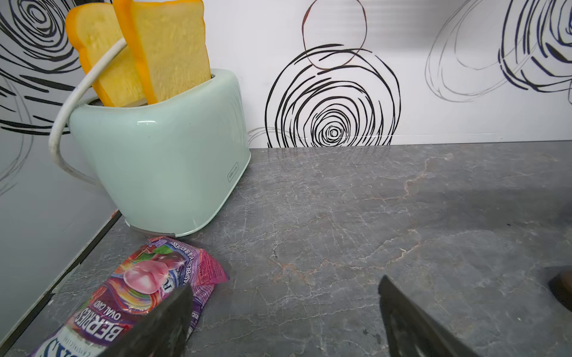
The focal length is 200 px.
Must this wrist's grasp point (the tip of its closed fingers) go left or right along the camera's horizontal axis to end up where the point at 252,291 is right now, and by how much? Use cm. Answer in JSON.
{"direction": "left", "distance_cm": 3.5}

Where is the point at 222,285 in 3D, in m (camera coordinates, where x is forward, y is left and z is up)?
(0.227, 0.070, -0.112)

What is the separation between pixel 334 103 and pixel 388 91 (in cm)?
11.8

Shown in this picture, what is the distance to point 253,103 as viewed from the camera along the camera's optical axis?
0.449m

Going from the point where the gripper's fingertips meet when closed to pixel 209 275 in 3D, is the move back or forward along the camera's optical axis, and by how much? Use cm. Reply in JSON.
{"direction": "forward", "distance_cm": 11.1}

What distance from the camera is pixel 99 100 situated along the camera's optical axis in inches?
8.47

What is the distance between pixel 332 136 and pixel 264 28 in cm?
25.8

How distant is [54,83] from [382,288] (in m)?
0.461

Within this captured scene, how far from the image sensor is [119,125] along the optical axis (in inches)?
7.23

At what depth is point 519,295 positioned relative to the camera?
20.9cm

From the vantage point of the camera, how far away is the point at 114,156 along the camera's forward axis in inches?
7.64

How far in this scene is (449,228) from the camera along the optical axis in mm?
277

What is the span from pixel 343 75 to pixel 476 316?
40.7cm

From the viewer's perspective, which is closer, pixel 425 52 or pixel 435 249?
pixel 435 249

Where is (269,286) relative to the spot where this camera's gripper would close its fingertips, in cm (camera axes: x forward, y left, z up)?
(12.9, 1.7, -6.1)

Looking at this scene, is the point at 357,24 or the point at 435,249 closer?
the point at 435,249

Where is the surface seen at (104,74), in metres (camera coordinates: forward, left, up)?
(0.200, 0.181, 0.100)

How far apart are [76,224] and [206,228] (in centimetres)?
20.3

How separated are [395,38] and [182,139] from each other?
425 millimetres

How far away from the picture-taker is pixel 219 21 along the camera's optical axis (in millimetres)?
369

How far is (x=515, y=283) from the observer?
0.717ft

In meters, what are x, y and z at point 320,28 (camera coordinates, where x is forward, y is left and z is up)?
(0.376, -0.068, 0.269)

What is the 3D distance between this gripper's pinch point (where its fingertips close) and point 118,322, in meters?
0.165

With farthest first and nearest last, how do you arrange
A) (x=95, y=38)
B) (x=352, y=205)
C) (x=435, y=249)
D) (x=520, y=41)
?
(x=520, y=41) > (x=352, y=205) > (x=435, y=249) > (x=95, y=38)

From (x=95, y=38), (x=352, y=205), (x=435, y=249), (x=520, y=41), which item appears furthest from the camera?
(x=520, y=41)

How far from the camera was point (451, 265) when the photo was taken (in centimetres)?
23.6

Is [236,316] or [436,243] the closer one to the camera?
[236,316]
